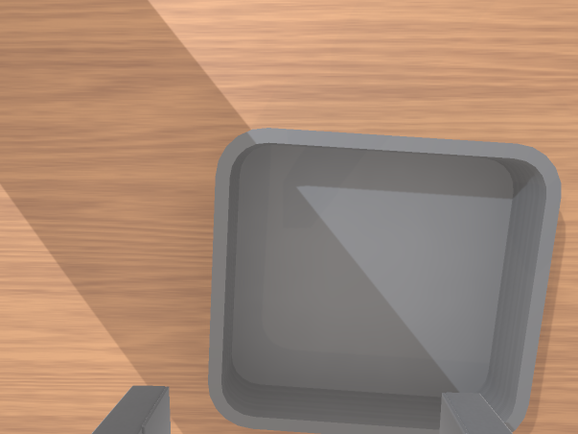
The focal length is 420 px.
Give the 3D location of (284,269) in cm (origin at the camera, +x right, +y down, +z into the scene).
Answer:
(-0.2, 2.2, 17.7)

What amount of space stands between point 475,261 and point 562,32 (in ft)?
0.311

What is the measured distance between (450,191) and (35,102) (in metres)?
0.172

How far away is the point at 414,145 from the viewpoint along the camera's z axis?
146mm

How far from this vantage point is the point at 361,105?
17.0 centimetres

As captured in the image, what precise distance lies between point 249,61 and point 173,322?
0.373 feet

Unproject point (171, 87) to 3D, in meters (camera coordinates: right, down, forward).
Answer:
(-0.047, -0.052, 0.172)

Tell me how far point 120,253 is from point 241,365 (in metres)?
0.070

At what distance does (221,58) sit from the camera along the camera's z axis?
17.0 centimetres

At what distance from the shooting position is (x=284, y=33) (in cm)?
16.8

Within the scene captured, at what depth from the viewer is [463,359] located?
0.180 metres

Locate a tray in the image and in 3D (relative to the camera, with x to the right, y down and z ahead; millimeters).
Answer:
(376, 279), at (36, 26, 177)

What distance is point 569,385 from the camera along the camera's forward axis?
0.183 m

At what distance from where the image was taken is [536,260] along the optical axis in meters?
0.150

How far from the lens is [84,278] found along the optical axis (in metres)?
0.184
